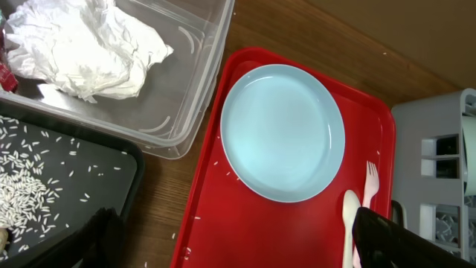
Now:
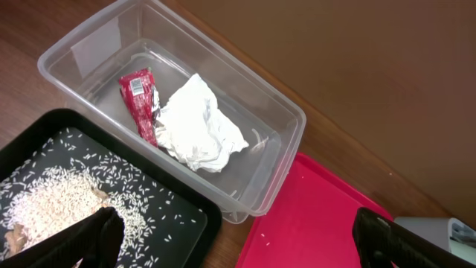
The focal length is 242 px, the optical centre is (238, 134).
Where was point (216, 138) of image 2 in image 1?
[122, 50]
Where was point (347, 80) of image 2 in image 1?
out of view
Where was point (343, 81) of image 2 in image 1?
out of view
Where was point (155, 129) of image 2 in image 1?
[8, 54]
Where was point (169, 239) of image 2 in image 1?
[86, 198]
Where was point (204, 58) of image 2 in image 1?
out of view
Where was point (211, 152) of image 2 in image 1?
[116, 72]
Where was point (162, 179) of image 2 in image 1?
[55, 126]
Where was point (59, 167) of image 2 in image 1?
out of view
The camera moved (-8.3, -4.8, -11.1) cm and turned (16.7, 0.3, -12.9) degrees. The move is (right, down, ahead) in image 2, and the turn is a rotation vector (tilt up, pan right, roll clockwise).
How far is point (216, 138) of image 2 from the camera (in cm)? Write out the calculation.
Same point in image 1: (122, 50)
Lens distortion: small
Without the rotation = (122, 50) rotated by (-16.7, -0.3, 12.9) degrees = (141, 101)
Disparity in x = 141 - 216 = -75 px
Pixels from centre = 141 - 238 = -97 px
Depth = (focal length * move right - pixels from centre * move ahead) / disparity = (242 * (-8.3) - (-97) * (-11.1)) / (-75) = (-2008.6 - 1076.7) / (-75) = -3085.3 / (-75) = 41.1 cm
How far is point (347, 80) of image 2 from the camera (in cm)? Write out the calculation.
Same point in image 1: out of view, so can't triangulate
Depth ≈ 46.1 cm
